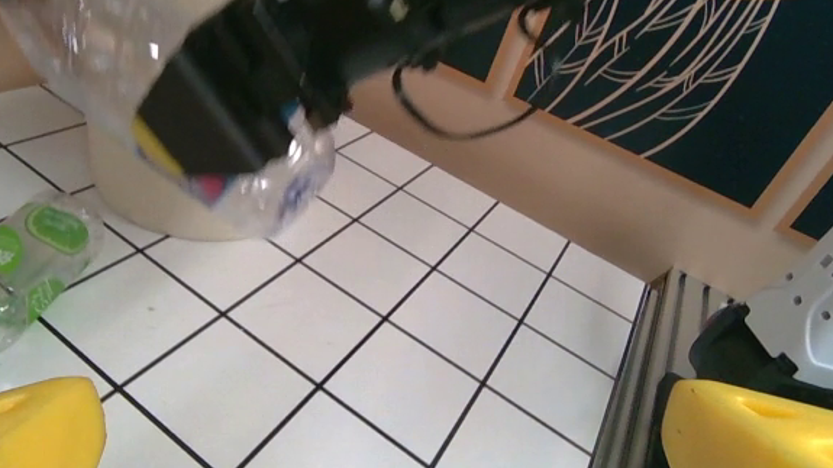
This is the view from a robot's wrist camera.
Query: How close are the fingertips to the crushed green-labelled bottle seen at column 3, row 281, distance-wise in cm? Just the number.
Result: 36.9
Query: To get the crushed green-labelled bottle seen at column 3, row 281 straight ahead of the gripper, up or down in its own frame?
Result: down
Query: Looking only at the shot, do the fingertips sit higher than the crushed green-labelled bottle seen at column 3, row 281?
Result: no
